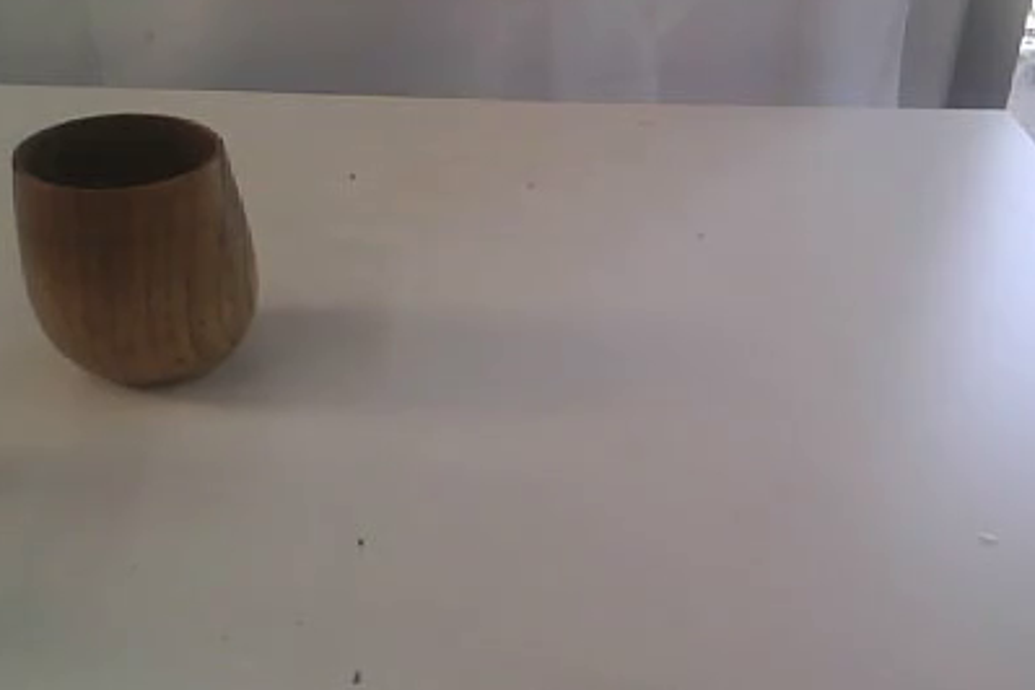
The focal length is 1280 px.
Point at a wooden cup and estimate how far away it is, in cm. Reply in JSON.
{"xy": [138, 250], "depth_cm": 41.8}
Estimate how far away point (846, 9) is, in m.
0.74
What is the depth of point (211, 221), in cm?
43.7
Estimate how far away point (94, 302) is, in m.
0.42
